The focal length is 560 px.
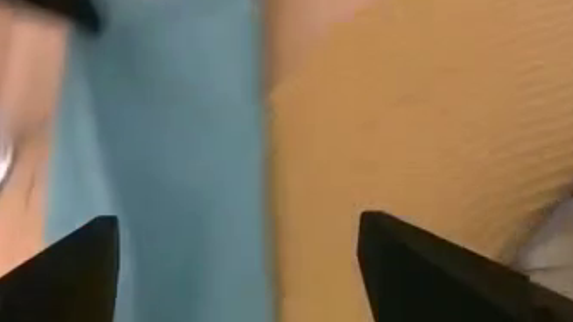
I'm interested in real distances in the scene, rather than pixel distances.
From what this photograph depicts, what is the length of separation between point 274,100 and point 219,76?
1.34 inches

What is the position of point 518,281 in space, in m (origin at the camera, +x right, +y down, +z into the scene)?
(0.031, 0.016, 0.083)

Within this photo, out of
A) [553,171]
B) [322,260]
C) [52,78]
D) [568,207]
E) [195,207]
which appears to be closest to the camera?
[568,207]

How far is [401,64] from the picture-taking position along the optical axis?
0.25 m

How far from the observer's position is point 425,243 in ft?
0.31

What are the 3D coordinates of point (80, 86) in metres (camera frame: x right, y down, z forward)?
(-0.112, -0.040, 0.288)

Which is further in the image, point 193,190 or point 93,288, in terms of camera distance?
point 193,190

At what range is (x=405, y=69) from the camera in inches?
9.96

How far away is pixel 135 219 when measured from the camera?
0.28 m

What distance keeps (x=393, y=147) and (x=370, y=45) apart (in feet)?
0.16

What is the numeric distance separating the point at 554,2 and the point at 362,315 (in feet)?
0.48

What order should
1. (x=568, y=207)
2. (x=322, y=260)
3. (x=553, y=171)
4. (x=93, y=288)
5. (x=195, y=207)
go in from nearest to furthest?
(x=93, y=288) → (x=568, y=207) → (x=553, y=171) → (x=322, y=260) → (x=195, y=207)

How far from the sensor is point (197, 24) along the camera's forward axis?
0.29 m

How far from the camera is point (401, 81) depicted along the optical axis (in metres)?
0.25

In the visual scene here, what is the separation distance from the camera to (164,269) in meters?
0.27

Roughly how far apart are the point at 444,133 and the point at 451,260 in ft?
0.52

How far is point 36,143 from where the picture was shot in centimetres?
32.8

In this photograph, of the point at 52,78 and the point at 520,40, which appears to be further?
the point at 52,78

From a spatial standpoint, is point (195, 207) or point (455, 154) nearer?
point (455, 154)

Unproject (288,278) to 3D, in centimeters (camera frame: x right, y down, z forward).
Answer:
(0.0, 5.1, 24.7)

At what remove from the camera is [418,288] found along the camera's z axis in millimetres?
89

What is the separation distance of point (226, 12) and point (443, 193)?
5.60 inches
